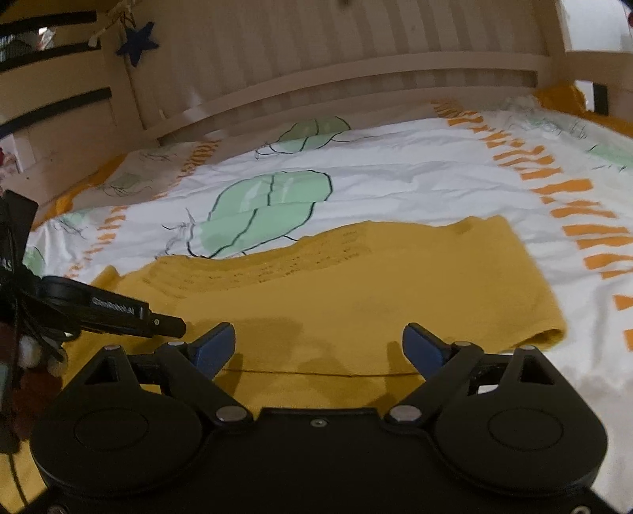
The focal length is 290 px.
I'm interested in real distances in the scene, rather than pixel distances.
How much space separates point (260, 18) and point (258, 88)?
31.1cm

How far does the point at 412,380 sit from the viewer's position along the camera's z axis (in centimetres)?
14.1

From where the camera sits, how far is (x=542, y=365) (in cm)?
6.6

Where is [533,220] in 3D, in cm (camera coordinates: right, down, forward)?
(20.7, -3.7, 23.0)

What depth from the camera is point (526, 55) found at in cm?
67.0

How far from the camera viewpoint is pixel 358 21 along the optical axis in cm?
80.7

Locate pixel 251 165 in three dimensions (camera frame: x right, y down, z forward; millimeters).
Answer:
(-175, -238, 710)

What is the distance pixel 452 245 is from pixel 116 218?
0.703m

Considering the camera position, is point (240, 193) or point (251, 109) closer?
point (240, 193)

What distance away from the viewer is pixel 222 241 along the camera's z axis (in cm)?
38.3

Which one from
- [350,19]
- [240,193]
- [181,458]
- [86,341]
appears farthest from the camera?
[350,19]

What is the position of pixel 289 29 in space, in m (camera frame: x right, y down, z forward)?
(-0.116, -0.865, 0.864)

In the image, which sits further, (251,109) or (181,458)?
(251,109)

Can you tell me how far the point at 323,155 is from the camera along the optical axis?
1.822ft

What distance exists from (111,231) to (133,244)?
0.151 metres

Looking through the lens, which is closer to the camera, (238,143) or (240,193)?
(240,193)

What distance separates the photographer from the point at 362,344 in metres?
0.169

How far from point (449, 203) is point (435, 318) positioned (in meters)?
0.174

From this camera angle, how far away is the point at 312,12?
2.660 ft

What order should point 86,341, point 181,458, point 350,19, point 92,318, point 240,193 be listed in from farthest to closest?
point 350,19 > point 240,193 > point 86,341 > point 92,318 > point 181,458

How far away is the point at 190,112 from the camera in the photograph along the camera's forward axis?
1076mm

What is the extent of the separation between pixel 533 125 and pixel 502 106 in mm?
291

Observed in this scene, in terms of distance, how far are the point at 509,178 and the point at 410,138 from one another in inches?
9.95
